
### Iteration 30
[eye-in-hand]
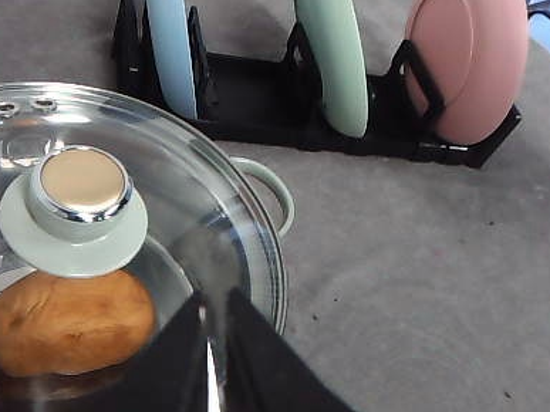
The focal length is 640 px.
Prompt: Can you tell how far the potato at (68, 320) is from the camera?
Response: The potato at (68, 320) lies at roughly 35.1 cm from the camera.

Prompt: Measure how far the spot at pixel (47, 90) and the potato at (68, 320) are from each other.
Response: The spot at pixel (47, 90) and the potato at (68, 320) are 13.9 cm apart.

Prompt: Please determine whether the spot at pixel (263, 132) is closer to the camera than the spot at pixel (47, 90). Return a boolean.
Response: False

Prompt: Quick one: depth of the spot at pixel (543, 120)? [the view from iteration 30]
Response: The z-distance from the camera to the spot at pixel (543, 120) is 84.9 cm.

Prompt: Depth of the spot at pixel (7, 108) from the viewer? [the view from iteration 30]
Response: The camera sees the spot at pixel (7, 108) at a depth of 36.4 cm.


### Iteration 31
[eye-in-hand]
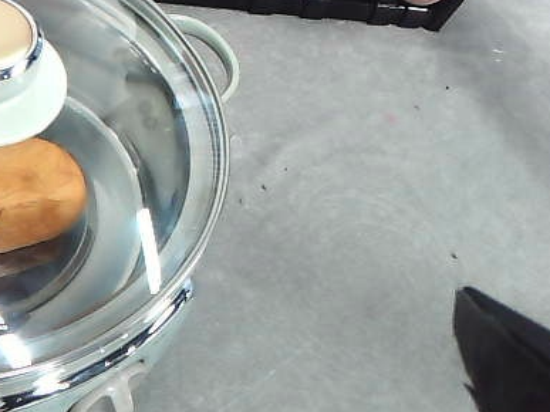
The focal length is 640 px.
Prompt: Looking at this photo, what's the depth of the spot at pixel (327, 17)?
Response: The range from the camera to the spot at pixel (327, 17) is 63.0 cm.

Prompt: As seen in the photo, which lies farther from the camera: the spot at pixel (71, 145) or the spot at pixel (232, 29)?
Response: Between the spot at pixel (71, 145) and the spot at pixel (232, 29), the more distant from the lens is the spot at pixel (232, 29).

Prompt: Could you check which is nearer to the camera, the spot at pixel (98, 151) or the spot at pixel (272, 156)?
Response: Of the spot at pixel (98, 151) and the spot at pixel (272, 156), the lower depth value goes to the spot at pixel (98, 151).


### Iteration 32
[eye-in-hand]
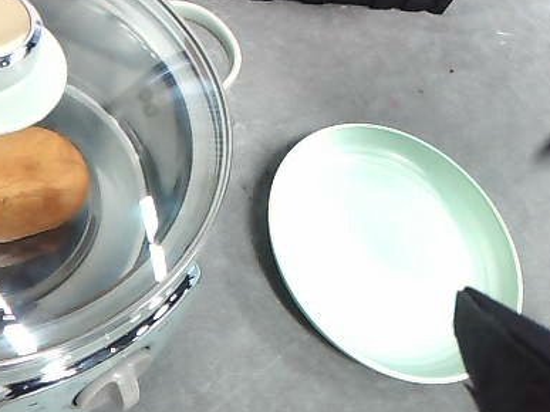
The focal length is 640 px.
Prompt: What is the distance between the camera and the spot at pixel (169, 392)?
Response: The spot at pixel (169, 392) is at a depth of 39.6 cm.


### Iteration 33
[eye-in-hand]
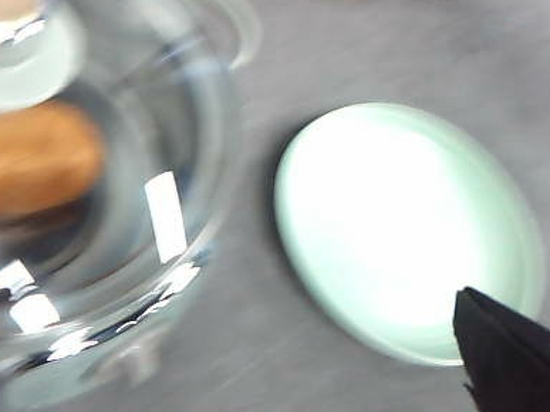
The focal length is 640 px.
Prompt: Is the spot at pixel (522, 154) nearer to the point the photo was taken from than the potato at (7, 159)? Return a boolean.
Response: False

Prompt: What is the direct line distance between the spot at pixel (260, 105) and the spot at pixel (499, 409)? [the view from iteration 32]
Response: Measured point to point, the spot at pixel (260, 105) and the spot at pixel (499, 409) are 44.5 cm apart.

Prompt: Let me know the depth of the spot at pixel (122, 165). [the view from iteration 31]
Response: Seen from the camera, the spot at pixel (122, 165) lies at a depth of 40.6 cm.

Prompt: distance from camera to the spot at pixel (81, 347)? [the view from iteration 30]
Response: Seen from the camera, the spot at pixel (81, 347) lies at a depth of 35.8 cm.

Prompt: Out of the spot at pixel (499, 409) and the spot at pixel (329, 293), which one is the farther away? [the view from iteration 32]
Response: Of the spot at pixel (499, 409) and the spot at pixel (329, 293), the more remote from the camera is the spot at pixel (329, 293).

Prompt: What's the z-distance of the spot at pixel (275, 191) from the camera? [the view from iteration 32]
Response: The estimated depth of the spot at pixel (275, 191) from the camera is 47.5 cm.

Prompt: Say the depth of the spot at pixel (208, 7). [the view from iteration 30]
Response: The spot at pixel (208, 7) lies at roughly 76.8 cm from the camera.

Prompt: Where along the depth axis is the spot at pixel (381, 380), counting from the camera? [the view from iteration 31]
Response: The camera's distance to the spot at pixel (381, 380) comes out to 46.1 cm.

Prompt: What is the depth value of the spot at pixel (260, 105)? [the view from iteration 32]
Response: The spot at pixel (260, 105) appears at a camera distance of 53.3 cm.

